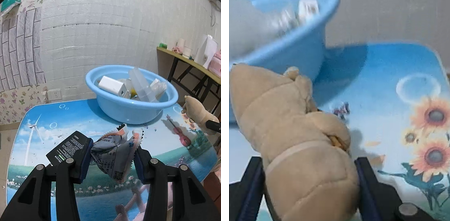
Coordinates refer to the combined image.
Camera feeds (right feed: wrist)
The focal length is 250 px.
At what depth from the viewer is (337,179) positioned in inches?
3.83

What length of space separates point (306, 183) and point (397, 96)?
0.183 m

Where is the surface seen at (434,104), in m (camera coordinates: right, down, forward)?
(0.097, -0.005, 0.239)

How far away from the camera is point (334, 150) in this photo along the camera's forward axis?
0.354ft

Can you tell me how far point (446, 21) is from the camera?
0.764 m

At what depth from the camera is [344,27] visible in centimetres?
80.7

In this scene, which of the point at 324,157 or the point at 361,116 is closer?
the point at 324,157

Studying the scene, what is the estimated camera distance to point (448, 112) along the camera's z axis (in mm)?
228

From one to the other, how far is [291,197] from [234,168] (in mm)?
155

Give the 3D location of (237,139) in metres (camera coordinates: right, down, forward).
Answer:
(-0.110, 0.033, 0.249)

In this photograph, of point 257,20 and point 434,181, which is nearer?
point 434,181

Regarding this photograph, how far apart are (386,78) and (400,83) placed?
19 mm

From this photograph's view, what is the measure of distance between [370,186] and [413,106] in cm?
16.3

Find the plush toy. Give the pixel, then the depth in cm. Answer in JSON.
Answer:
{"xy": [308, 169], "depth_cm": 9.7}

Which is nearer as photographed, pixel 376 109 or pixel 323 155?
pixel 323 155

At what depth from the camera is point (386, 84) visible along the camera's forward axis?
27.2 centimetres

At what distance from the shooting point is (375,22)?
0.788m

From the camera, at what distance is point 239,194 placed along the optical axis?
83 mm
